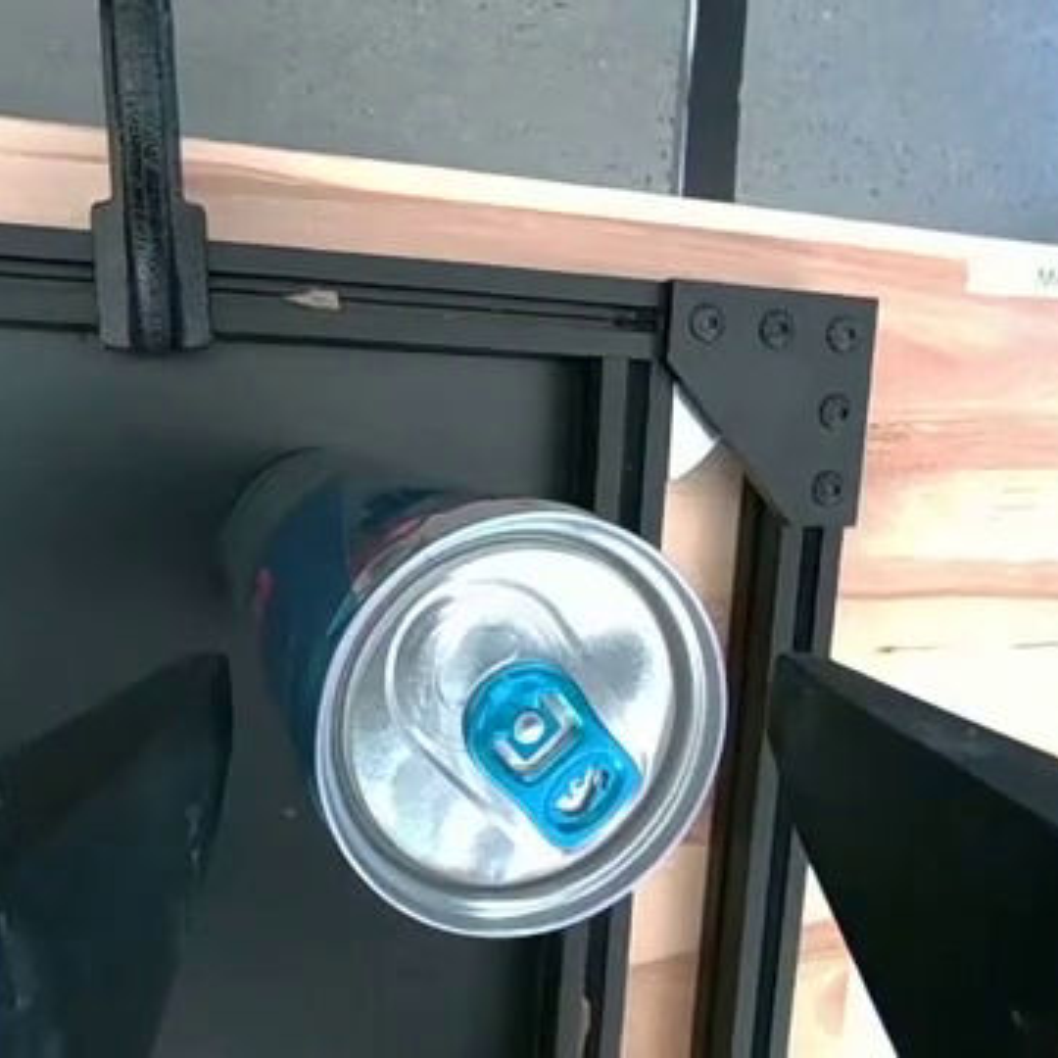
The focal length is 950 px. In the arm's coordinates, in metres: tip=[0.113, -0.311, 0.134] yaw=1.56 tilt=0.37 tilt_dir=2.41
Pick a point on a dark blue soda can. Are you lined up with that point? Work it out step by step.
Dark blue soda can: pixel (480, 697)
Spot straight below the gripper: (500, 693)
Error right in the image ≈ -0.003 m
Error up in the image ≈ 0.000 m
Image right, in the arm's axes = (cos(yaw), sin(yaw)) = (cos(1.56), sin(1.56)) = (0.011, 1.000)
Image up, in the arm's axes = (-sin(yaw), cos(yaw)) = (-1.000, 0.011)
Move = error right × image right + error up × image up = -0.003 × (0.011, 1.000) + 0.000 × (-1.000, 0.011) = (0.000, -0.003) m
Target = tip + move = (0.113, -0.311) + (0.000, -0.003) = (0.113, -0.314) m
Distance to move = √(0.000² + (-0.003)²) = 0.003 m
Lined up (within 0.02 m)? 0.003 < 0.02, so yes
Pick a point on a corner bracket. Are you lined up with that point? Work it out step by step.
Corner bracket: pixel (771, 409)
Spot straight below the gripper: (500, 693)
Error right in the image ≈ 0.110 m
Error up in the image ≈ 0.039 m
Image right, in the arm's axes = (cos(yaw), sin(yaw)) = (cos(1.56), sin(1.56)) = (0.011, 1.000)
Image up, in the arm's axes = (-sin(yaw), cos(yaw)) = (-1.000, 0.011)
Move = error right × image right + error up × image up = 0.110 × (0.011, 1.000) + 0.039 × (-1.000, 0.011) = (-0.038, 0.110) m
Target = tip + move = (0.113, -0.311) + (-0.038, 0.110) = (0.075, -0.201) m
Distance to move = √((-0.038)² + 0.110²) = 0.116 m
Lined up (within 0.02 m)? 0.116 ≥ 0.02, so no
